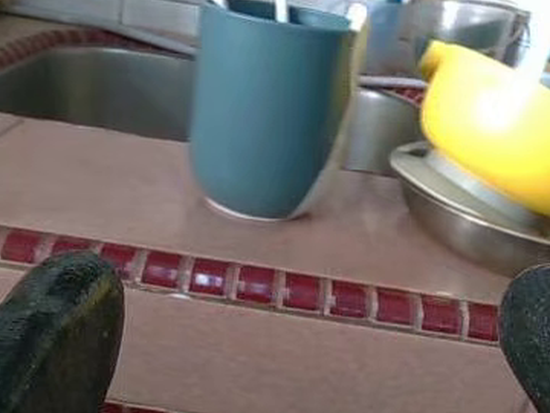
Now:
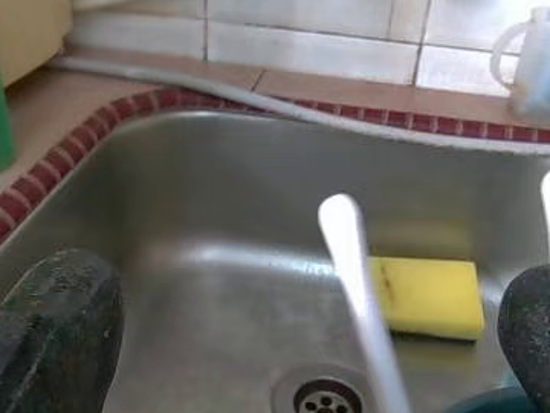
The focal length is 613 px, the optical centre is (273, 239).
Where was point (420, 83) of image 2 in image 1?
hidden
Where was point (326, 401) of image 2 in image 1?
hidden
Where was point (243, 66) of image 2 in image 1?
[149, 27]
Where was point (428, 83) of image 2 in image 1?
hidden
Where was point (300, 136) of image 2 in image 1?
[189, 68]
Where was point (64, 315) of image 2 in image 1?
on the gripper
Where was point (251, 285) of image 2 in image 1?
hidden
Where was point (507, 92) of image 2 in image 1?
hidden
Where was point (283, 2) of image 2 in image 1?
out of view
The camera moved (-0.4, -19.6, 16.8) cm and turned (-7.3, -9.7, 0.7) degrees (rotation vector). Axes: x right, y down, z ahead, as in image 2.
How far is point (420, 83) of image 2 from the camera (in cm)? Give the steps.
Same point in image 1: hidden, so can't triangulate
Estimated depth ≈ 54.3 cm
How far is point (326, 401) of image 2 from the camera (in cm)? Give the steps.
Same point in image 1: hidden, so can't triangulate
Estimated depth ≈ 45.9 cm
